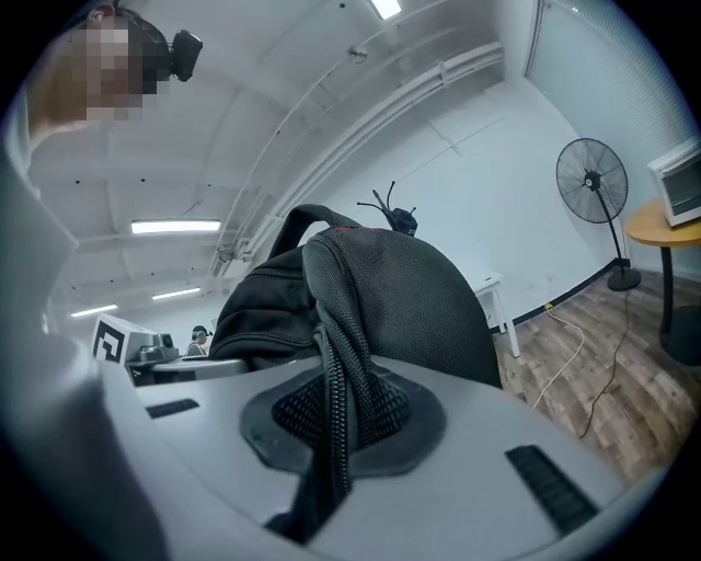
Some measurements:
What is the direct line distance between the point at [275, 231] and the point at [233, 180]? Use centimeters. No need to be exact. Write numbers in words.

one hundred thirty-one centimetres

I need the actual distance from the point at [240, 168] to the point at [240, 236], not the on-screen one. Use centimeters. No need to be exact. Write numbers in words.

one hundred forty-four centimetres

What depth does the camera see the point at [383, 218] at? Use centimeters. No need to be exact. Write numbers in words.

two hundred four centimetres

